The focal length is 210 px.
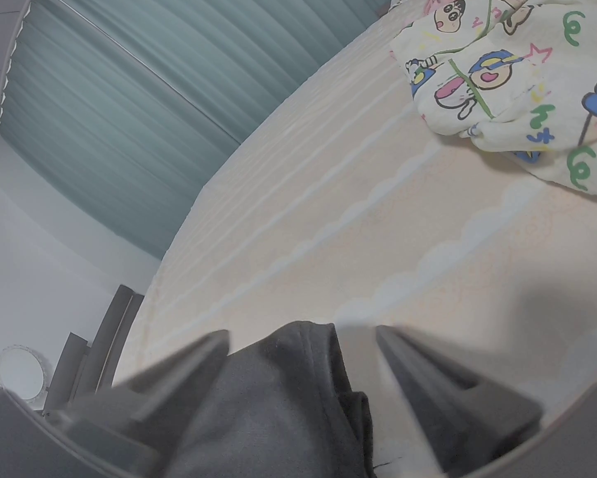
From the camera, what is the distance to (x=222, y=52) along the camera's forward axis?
1007mm

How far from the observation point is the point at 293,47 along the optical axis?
1.03 meters

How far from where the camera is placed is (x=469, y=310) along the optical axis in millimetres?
75

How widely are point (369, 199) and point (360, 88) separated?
0.27m

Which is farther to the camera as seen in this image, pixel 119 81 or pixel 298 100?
pixel 119 81

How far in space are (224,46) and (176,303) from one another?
146.5cm

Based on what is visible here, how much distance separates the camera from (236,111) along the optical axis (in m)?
1.27

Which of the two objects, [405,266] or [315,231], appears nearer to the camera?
[405,266]

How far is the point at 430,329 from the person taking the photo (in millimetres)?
84

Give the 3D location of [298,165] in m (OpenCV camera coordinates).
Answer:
(0.000, -0.107, 0.300)

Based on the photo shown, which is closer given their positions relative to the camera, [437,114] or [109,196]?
[437,114]

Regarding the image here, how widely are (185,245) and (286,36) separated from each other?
1.33m

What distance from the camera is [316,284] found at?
15.1 centimetres

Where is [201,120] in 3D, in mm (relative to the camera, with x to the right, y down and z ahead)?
(-679, -821, 1288)

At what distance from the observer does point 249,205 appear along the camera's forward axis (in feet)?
1.17

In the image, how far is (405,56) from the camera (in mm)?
160

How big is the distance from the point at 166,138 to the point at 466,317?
5.983ft

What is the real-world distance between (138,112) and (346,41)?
1.54 metres

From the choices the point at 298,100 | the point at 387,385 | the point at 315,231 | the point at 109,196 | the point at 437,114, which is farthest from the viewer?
the point at 109,196

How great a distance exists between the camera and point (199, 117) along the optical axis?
1.27 meters

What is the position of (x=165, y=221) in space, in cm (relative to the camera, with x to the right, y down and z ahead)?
(-127.2, -15.2, 183.7)

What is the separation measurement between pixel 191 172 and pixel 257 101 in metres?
0.76

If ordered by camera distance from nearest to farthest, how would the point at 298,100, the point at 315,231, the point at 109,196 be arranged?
1. the point at 315,231
2. the point at 298,100
3. the point at 109,196
